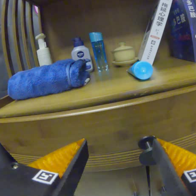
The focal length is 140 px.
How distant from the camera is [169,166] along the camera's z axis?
8.2 centimetres

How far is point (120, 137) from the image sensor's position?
181mm

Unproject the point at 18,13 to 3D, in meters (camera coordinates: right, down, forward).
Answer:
(-0.263, -0.281, 0.295)

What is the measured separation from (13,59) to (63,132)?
0.871ft

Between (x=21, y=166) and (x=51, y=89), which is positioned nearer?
(x=21, y=166)

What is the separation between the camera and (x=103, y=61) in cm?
42.6

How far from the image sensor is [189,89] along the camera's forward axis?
0.157m

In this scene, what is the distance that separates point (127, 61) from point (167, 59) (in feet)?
0.434

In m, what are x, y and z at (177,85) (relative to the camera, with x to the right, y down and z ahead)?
(0.109, -0.018, 0.167)

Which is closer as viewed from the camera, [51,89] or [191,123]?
[191,123]

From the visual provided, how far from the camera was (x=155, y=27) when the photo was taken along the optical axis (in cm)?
29.3

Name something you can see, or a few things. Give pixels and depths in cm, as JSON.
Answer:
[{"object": "worktop", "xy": [187, 76], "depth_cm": 17.8}, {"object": "rolled blue towel", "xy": [47, 78], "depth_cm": 24.4}, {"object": "pump bottle", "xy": [43, 51], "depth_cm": 41.2}, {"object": "closed drawer", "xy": [123, 127], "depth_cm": 17.6}, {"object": "small white bottle", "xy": [81, 53], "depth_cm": 43.4}, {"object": "lidded cup", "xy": [124, 54], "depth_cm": 38.9}]

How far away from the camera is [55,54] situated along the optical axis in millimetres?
506

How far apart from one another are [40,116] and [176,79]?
0.208m

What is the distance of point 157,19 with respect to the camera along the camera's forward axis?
0.281 metres

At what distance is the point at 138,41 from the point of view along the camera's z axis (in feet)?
1.527

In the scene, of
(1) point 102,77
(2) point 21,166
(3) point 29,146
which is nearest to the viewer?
(2) point 21,166

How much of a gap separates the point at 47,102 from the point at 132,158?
0.163m
